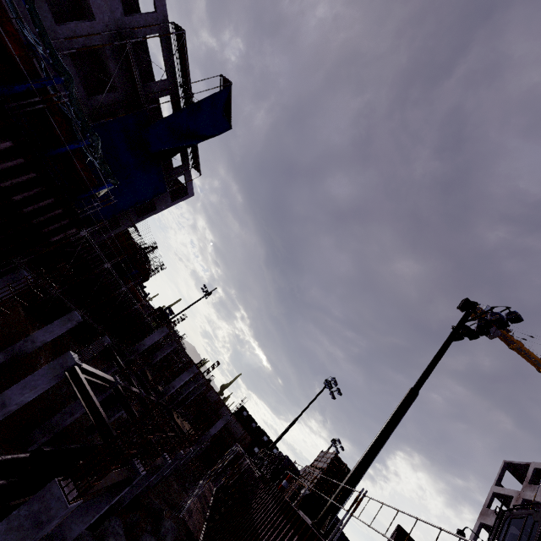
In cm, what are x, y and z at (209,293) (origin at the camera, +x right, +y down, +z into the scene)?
(-1026, 389, 4528)

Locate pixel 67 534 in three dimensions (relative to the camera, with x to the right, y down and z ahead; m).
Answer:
(-6.31, 8.19, 8.39)

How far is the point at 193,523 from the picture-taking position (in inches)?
558

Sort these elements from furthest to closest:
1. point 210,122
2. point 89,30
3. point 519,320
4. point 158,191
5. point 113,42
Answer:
point 158,191 → point 210,122 → point 113,42 → point 89,30 → point 519,320

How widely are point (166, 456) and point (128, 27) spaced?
25.6 meters

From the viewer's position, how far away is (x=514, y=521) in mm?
7301

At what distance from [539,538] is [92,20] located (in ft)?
93.0

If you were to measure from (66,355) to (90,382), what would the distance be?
36.6 feet

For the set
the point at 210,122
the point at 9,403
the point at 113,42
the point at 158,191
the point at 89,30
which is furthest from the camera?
the point at 158,191

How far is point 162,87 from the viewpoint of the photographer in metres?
21.3

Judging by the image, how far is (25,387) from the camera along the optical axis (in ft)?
33.6

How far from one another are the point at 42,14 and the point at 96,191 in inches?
506

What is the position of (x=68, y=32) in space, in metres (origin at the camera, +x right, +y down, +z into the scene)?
(-11.74, -13.80, 15.69)

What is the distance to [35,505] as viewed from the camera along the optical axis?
5.07 metres

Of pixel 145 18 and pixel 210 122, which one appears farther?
pixel 210 122

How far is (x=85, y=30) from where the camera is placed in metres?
16.1

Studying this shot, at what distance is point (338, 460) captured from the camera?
11.6m

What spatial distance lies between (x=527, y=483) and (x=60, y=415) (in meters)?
46.7

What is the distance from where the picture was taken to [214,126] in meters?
24.9

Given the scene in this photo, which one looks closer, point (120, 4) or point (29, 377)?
point (29, 377)

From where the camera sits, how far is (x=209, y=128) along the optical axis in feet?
80.5

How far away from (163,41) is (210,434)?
33.6 m

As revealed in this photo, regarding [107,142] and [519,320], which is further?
[107,142]
